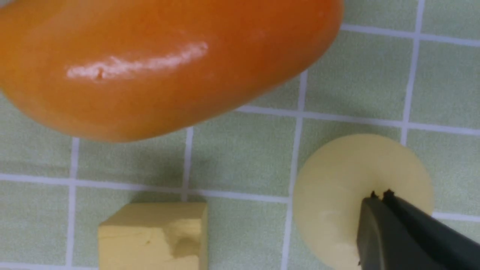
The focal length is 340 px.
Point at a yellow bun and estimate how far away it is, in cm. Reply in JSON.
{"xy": [362, 163], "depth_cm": 12.3}
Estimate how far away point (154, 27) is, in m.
0.097
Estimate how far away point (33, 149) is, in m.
0.151
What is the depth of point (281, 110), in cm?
15.3
